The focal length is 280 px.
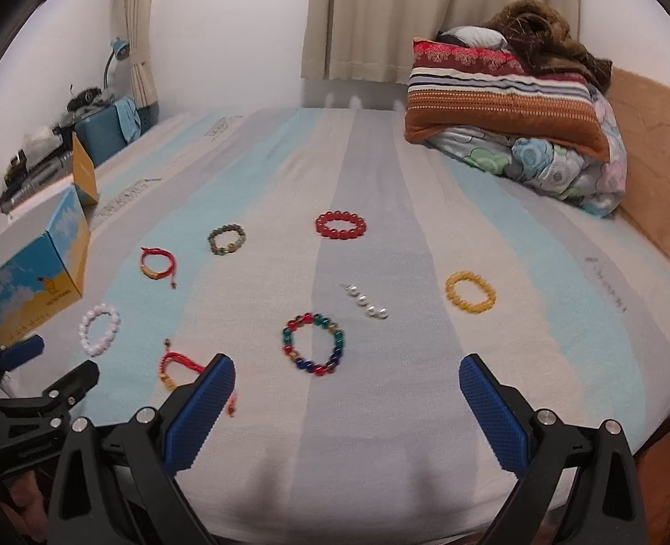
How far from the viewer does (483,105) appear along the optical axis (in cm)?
60.2

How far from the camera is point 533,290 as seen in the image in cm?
31.1

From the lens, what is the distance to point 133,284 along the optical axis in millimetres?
299

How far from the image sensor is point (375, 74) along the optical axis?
896 mm

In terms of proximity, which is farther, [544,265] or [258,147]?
[258,147]

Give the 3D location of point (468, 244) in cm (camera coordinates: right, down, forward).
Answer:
(20.3, -4.4, 38.7)

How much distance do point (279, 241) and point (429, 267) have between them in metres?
0.202

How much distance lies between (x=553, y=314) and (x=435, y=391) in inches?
8.48

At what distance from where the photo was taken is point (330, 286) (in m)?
0.311

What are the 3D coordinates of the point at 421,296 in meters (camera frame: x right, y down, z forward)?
(0.098, 0.027, 0.303)

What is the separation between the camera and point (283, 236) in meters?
0.382

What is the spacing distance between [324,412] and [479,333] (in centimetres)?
18.1

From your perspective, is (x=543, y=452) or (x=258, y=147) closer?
(x=543, y=452)

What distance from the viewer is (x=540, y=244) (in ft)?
1.321

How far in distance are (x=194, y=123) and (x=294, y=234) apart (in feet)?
3.350

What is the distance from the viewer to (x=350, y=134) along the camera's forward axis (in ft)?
2.729

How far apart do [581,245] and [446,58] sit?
722 millimetres

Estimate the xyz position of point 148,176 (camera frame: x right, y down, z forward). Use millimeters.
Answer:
(-538, -278, 628)

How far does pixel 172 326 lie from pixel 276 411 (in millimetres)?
150

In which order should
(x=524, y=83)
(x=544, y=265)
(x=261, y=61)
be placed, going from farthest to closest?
1. (x=261, y=61)
2. (x=524, y=83)
3. (x=544, y=265)

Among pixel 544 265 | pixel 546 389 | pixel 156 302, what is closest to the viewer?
pixel 546 389

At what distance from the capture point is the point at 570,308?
0.284m

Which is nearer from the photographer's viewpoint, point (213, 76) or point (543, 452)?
point (543, 452)
